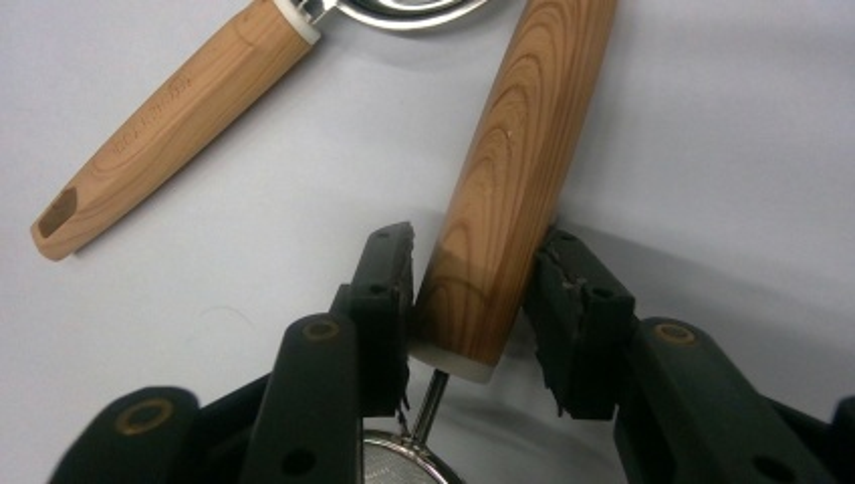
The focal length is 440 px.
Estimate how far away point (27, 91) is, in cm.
17.9
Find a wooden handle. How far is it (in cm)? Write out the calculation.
Location: (501, 214)
Edges: (466, 163), (557, 196)
Apparent size = √((557 − 466)² + (196 − 163)²) = 97 px
Real size ≈ 2.0 cm
Depth = focal length × real size / apparent size = 440 × 2.0 / 97 = 9.1 cm
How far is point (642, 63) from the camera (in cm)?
11.1
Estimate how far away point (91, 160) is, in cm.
14.1
